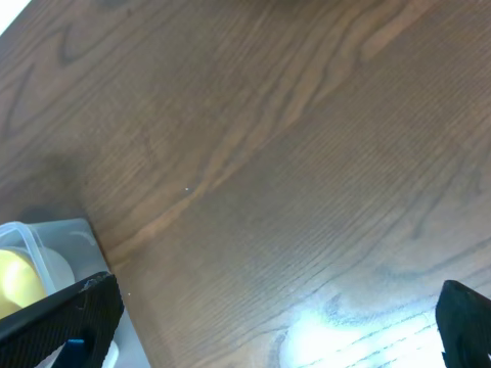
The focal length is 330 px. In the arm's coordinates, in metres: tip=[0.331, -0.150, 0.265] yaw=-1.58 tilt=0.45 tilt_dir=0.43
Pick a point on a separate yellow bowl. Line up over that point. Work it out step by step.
Separate yellow bowl: pixel (1, 281)
Going straight down, the gripper lands at: (326, 208)
Offset right in the image ≈ -0.378 m
Offset up in the image ≈ -0.091 m
Image right, in the arm's axes = (cos(yaw), sin(yaw)) = (cos(-1.58), sin(-1.58)) = (-0.009, -1.000)
Image up, in the arm's axes = (-sin(yaw), cos(yaw)) = (1.000, -0.009)
Move = offset right × image right + offset up × image up = -0.378 × (-0.009, -1.000) + (-0.091) × (1.000, -0.009) = (-0.088, 0.379) m
New position = tip + move = (0.331, -0.150) + (-0.088, 0.379) = (0.243, 0.229) m
Length of the move = √((-0.088)² + 0.379²) = 0.389 m
Already lined up (within 0.02 m)? 0.389 ≥ 0.02, so no
